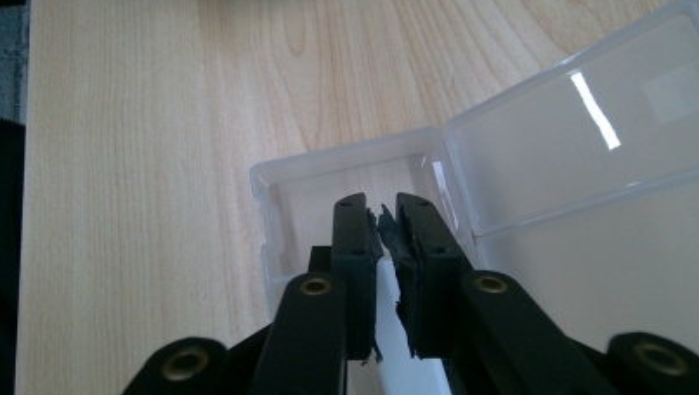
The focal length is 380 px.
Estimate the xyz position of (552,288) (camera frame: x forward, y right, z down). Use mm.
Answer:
(138, 75, 34)

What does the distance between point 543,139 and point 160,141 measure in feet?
0.528

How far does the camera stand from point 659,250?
14.0 cm

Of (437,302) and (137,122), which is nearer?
(437,302)

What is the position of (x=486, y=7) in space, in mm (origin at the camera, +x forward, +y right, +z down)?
(171, 63, -87)

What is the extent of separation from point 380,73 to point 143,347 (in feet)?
0.477

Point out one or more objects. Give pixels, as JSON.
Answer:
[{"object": "thin white strip", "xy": [391, 352]}]

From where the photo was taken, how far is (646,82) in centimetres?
15.8

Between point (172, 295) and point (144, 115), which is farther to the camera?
point (144, 115)

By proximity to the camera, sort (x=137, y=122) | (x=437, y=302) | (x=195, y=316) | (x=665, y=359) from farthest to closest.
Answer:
(x=137, y=122) → (x=195, y=316) → (x=437, y=302) → (x=665, y=359)

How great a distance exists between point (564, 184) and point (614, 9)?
8.8 cm

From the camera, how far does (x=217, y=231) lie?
150 millimetres

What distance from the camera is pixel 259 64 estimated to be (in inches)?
6.68

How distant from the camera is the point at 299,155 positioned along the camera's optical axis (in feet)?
0.516

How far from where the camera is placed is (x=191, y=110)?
6.50 inches

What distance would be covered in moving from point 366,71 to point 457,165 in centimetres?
5.7

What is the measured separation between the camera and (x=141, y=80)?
0.170 meters

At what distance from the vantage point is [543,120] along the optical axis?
15.6cm
